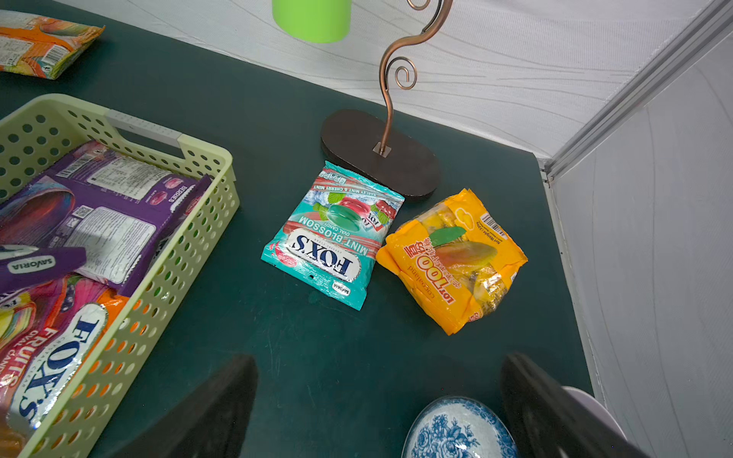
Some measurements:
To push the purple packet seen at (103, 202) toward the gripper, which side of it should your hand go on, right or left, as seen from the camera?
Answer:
left
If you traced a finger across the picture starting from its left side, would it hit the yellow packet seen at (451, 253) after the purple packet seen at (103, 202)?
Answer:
yes
